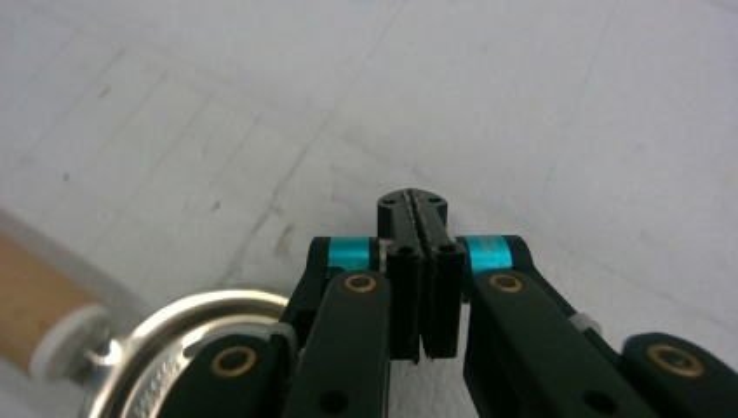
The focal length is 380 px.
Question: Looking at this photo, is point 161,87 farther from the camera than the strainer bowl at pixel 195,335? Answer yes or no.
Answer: yes

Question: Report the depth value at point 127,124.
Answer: The camera is 126 millimeters from point 127,124.

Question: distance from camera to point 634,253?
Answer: 118 millimeters or so.

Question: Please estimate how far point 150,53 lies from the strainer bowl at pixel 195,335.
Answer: I'd say 101 millimeters.

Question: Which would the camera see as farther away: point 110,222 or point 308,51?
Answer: Point 308,51 is further.

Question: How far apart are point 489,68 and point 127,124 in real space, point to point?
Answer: Roughly 128 millimeters.

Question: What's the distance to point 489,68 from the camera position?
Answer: It's about 137 millimeters away.

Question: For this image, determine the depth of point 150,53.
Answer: It's about 135 millimeters away.

